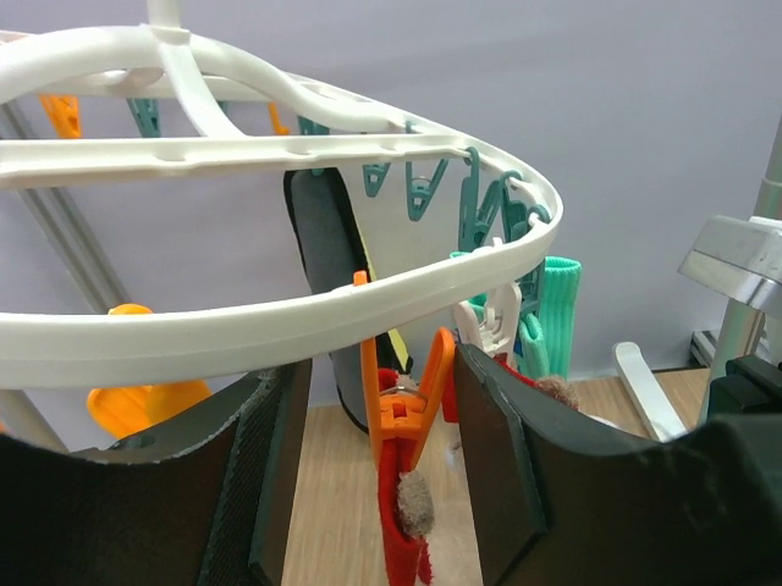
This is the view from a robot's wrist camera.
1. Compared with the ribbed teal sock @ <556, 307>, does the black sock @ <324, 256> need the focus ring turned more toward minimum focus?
no
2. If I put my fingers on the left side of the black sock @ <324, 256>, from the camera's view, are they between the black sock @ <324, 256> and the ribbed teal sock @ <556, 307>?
no
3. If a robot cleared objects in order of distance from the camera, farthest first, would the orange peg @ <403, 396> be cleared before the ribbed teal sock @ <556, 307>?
no
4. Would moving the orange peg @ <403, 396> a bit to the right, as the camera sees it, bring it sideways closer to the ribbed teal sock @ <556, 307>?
yes
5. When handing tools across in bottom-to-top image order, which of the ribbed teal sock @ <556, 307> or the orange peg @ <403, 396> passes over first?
the orange peg
